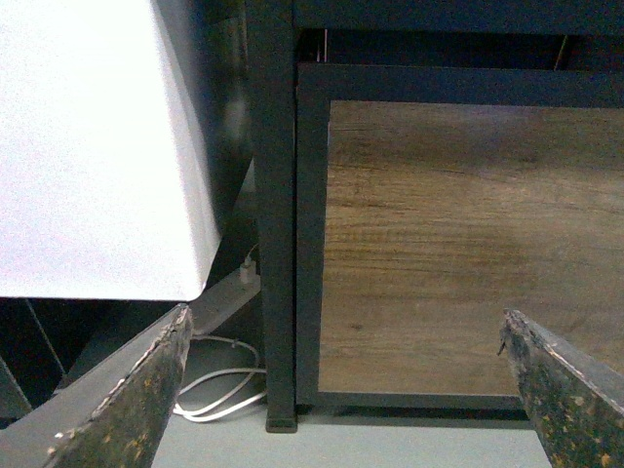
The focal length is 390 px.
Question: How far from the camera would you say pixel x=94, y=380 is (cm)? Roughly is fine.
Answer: 7 cm

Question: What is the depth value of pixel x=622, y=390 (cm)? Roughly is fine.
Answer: 7 cm

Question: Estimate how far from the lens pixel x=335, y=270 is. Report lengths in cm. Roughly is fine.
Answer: 43 cm

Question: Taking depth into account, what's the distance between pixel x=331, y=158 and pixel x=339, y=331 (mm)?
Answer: 230 mm

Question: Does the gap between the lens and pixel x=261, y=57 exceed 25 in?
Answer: no

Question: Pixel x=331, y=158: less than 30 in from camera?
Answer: yes

